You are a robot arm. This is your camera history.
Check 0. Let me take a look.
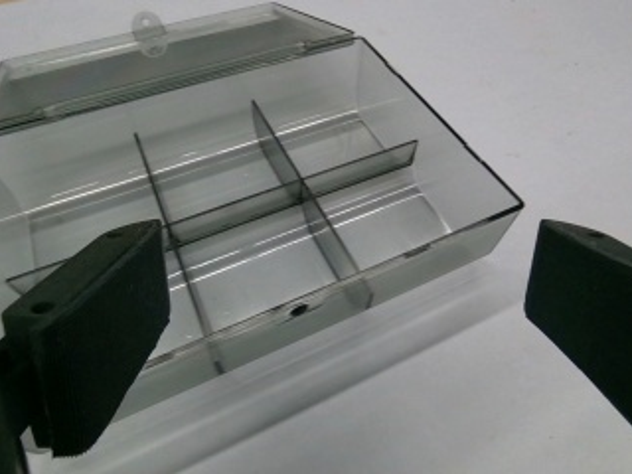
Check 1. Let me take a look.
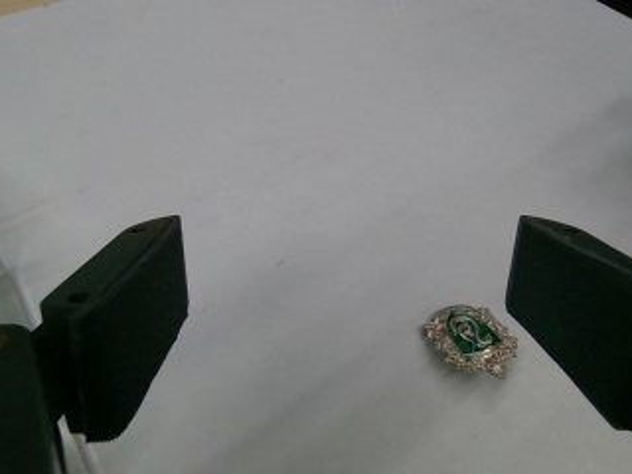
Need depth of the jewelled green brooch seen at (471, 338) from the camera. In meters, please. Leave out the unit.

0.179

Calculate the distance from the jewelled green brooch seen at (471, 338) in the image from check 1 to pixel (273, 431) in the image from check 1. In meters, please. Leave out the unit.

0.088

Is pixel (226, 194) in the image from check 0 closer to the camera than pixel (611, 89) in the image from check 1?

Yes.

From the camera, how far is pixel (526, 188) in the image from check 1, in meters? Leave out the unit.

0.239

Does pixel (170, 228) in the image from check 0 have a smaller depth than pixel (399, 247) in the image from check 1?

Yes.

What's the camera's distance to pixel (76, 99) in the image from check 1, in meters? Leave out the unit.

0.256

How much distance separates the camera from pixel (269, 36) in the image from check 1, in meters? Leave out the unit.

0.305

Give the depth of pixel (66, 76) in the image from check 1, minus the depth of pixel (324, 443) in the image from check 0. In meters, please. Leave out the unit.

0.120

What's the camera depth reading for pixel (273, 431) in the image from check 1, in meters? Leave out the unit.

0.160

